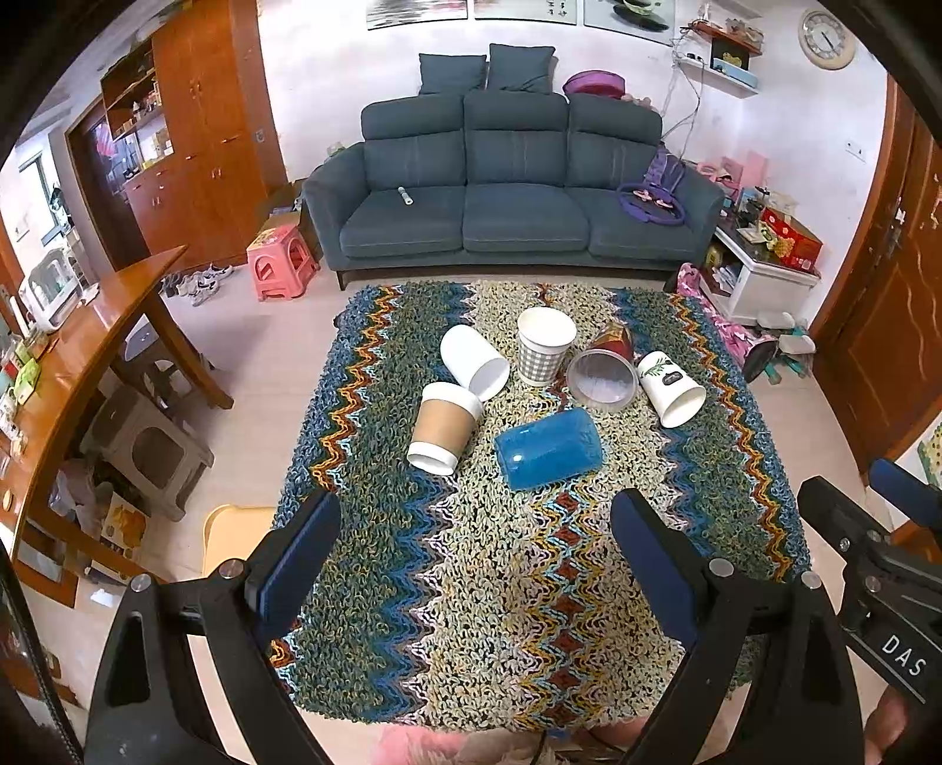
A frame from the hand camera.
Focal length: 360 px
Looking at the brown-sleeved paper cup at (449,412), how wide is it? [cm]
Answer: 5.9 cm
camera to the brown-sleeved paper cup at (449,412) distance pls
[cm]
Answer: 37.3 cm
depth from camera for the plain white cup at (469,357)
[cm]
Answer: 42.4 cm
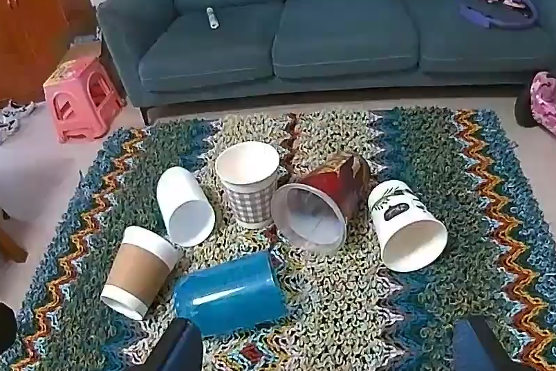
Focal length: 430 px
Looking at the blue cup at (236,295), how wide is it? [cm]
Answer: 6.3 cm
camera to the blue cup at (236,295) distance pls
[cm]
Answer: 37.9 cm
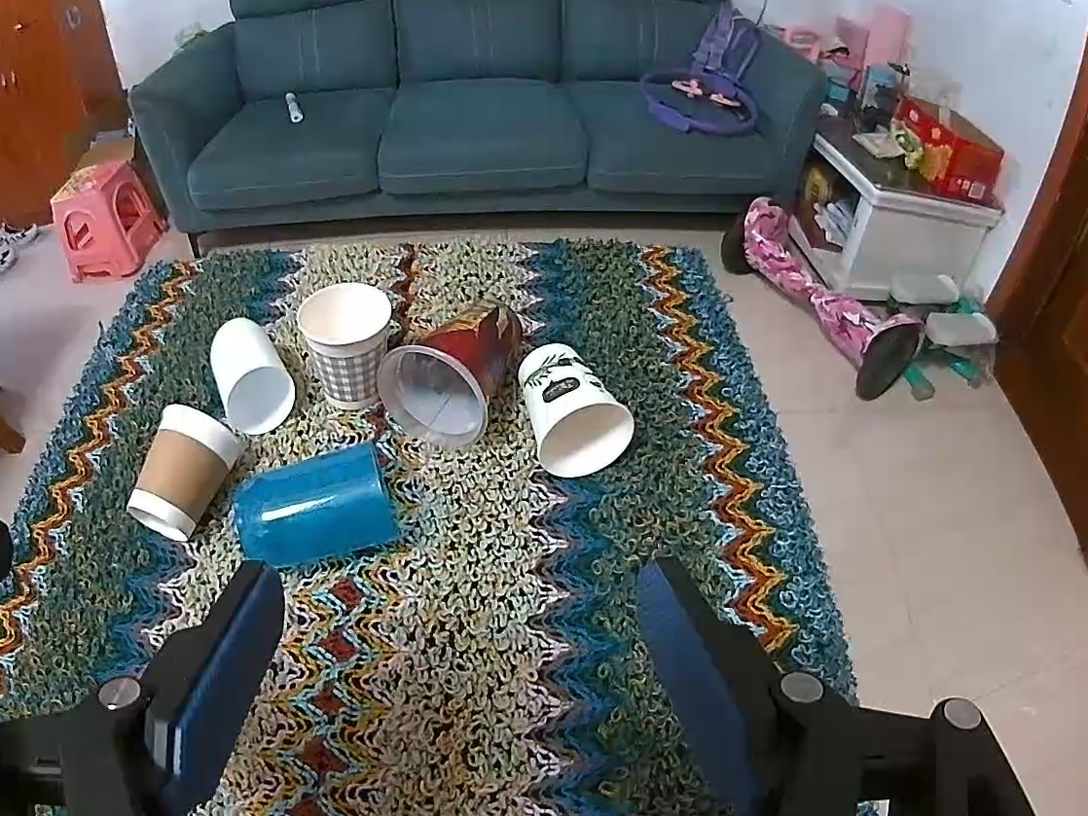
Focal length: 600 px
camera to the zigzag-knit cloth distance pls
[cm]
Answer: 29.6 cm
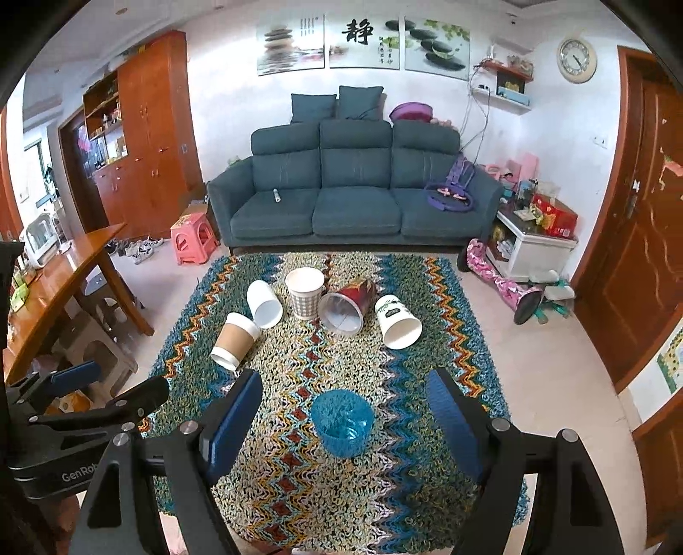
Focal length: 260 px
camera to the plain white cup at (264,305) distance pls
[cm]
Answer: 46.9 cm
